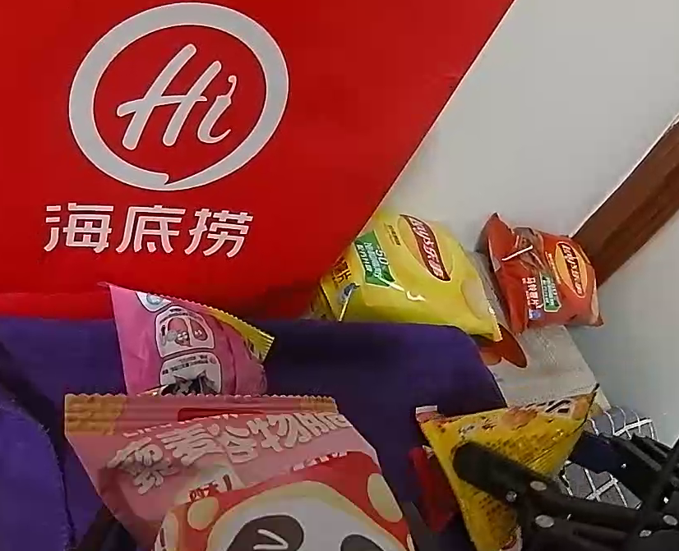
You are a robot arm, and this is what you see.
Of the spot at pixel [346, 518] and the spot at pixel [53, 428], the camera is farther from the spot at pixel [53, 428].
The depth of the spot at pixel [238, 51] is 7 inches.
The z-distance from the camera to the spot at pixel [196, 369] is 8 inches.
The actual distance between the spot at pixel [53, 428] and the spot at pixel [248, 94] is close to 7 inches.
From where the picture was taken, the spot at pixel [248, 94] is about 7 inches away.
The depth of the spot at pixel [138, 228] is 8 inches.
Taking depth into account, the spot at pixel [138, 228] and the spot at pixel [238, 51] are 4 inches apart.
